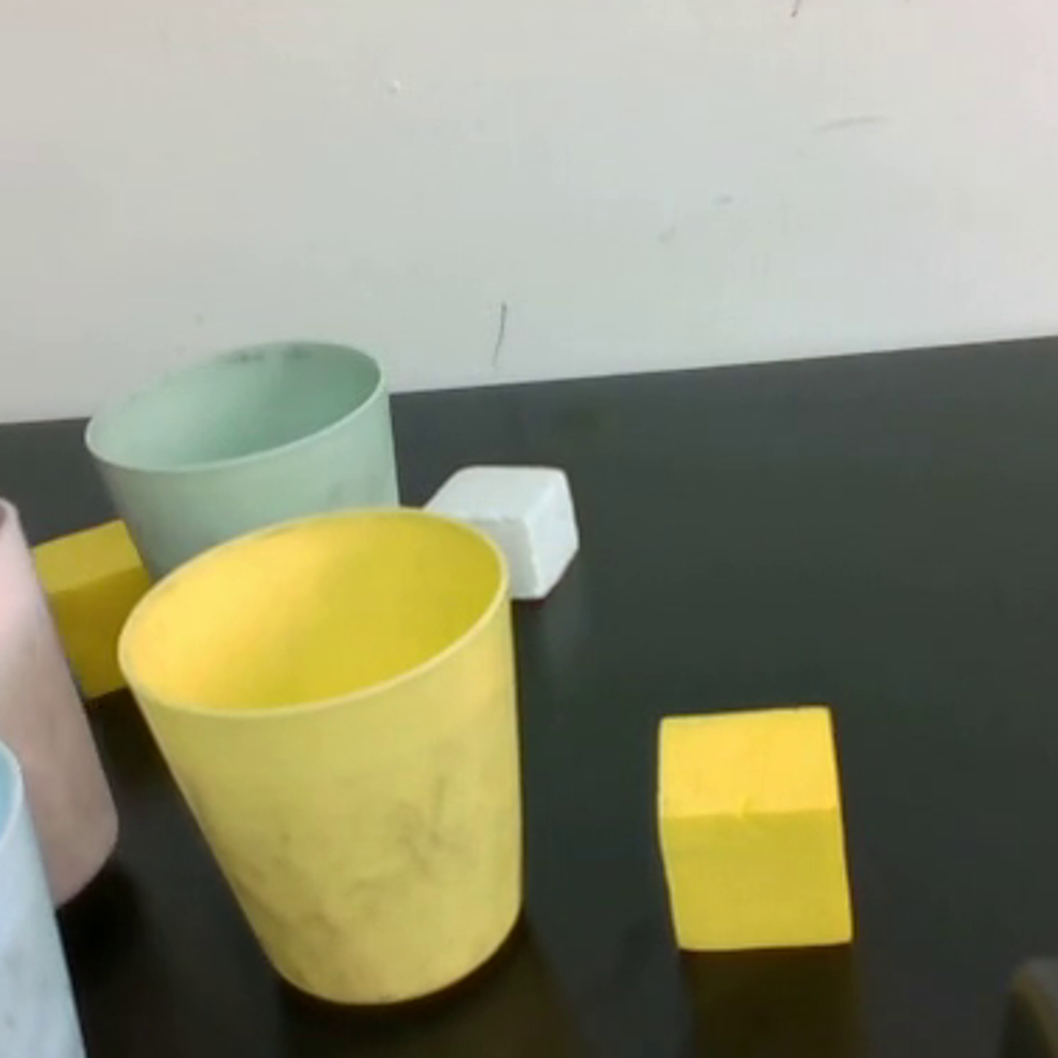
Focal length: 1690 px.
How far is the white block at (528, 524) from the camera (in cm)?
53.0
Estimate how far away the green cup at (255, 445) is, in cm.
42.4
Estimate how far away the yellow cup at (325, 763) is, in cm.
35.9
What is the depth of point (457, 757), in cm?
32.3
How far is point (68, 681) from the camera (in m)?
0.388
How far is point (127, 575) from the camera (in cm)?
48.5
